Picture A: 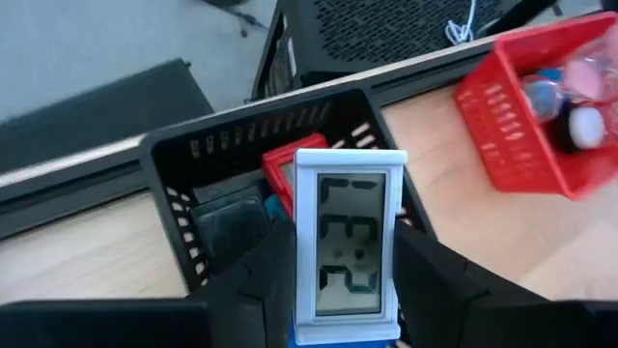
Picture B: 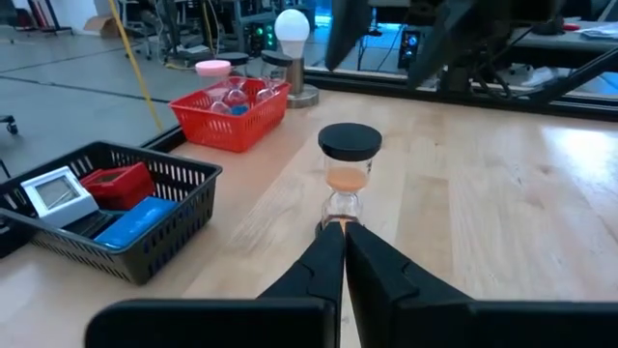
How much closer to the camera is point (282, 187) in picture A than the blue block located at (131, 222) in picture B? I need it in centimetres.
8.4
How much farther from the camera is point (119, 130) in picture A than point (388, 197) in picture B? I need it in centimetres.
14.7
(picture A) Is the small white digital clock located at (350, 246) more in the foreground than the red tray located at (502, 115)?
yes
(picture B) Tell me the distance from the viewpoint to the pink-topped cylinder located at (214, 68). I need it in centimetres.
39.3
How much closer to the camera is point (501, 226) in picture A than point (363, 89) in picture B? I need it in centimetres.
38.3
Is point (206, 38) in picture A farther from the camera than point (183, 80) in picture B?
no
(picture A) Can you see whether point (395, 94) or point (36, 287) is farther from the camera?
point (395, 94)
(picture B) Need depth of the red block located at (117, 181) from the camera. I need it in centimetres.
26.7
